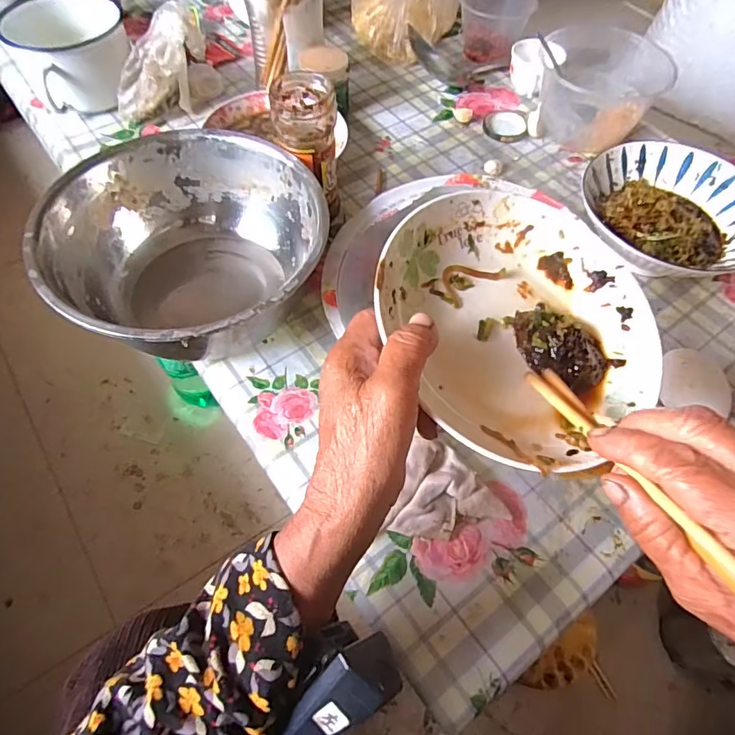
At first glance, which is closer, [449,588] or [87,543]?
[449,588]

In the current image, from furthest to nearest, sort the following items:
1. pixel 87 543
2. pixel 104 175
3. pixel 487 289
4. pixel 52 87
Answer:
pixel 87 543, pixel 52 87, pixel 104 175, pixel 487 289

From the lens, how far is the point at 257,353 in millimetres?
478

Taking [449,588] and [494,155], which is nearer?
[449,588]

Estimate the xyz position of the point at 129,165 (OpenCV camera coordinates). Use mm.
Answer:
(-233, -197, 494)

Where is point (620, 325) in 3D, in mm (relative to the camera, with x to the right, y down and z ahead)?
(163, -27, 313)

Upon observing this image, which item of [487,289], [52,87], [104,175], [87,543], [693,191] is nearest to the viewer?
[487,289]

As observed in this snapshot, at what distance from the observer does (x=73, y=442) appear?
2.829ft

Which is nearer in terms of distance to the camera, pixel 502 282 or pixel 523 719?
pixel 502 282

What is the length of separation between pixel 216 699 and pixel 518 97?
0.787 m

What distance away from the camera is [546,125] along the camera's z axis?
0.655m

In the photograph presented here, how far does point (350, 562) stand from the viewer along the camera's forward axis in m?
0.251

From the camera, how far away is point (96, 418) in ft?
2.921

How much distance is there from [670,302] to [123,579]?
82.9 centimetres

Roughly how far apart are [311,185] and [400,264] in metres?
0.217

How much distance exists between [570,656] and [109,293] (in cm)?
61.7

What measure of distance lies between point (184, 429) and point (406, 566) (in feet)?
2.056

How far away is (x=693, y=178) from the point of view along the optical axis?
0.549m

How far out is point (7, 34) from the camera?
62.2cm

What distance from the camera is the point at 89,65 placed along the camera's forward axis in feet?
2.053

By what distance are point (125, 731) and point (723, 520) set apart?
0.928 feet

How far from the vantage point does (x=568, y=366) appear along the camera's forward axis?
0.297 m

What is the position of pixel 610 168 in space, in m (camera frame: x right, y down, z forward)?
(0.270, -0.221, 0.547)
